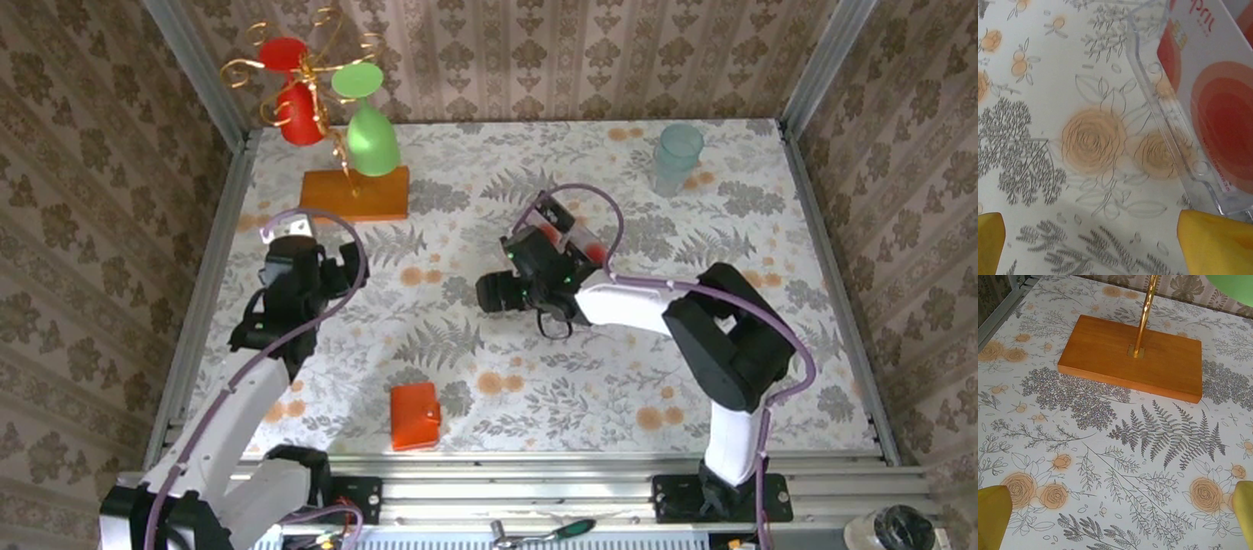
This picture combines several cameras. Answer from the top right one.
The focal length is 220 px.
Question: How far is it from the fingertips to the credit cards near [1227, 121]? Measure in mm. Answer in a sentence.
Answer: From the fingertips, the distance to the credit cards near [1227, 121] comes to 70 millimeters.

